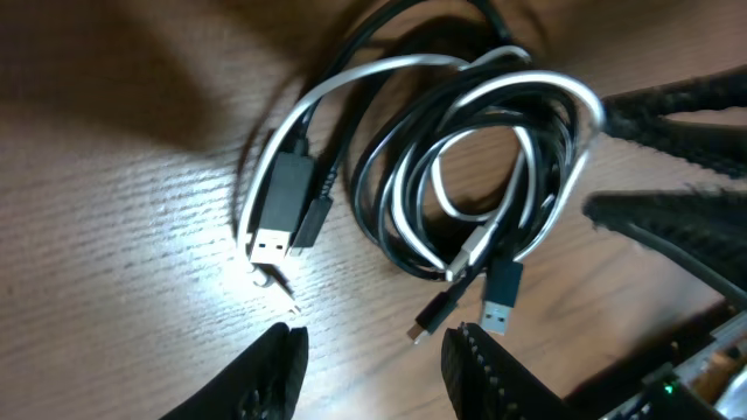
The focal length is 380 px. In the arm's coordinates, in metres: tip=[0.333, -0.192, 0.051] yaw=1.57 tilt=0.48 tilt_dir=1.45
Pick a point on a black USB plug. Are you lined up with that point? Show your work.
Black USB plug: pixel (504, 270)
Spot straight below the gripper: (307, 239)
Error right in the image ≈ 0.084 m
Error up in the image ≈ -0.030 m
Image right, in the arm's axes = (cos(yaw), sin(yaw)) = (cos(1.57), sin(1.57)) = (0.001, 1.000)
Image up, in the arm's axes = (-sin(yaw), cos(yaw)) = (-1.000, 0.001)
Move = error right · image right + error up · image up = 0.084 · (0.001, 1.000) + (-0.030) · (-1.000, 0.001) = (0.030, 0.084) m
Target = tip + move = (0.333, -0.192) + (0.030, 0.084) = (0.363, -0.108) m
Length of the move = √(0.030² + 0.084²) = 0.089 m
Lined up (within 0.02 m)? 0.089 ≥ 0.02, so no
